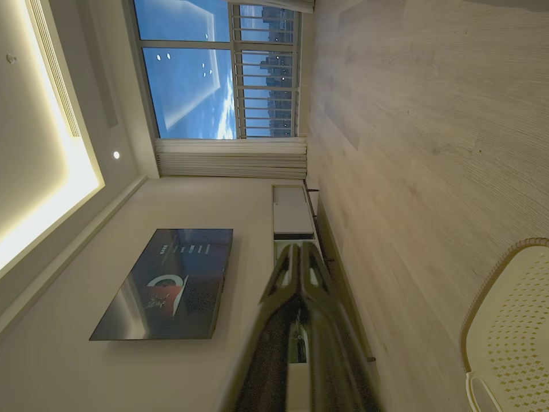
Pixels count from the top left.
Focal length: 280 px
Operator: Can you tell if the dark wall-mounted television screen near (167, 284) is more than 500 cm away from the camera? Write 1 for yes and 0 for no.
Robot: 0
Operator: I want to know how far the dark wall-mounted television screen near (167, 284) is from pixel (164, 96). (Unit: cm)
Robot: 275 cm.
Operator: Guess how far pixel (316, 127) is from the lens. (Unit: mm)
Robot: 3060 mm.
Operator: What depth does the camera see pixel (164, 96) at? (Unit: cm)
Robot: 383 cm.
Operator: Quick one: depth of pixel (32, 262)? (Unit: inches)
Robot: 94 in.
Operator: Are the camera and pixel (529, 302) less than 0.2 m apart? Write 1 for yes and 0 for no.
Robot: 0
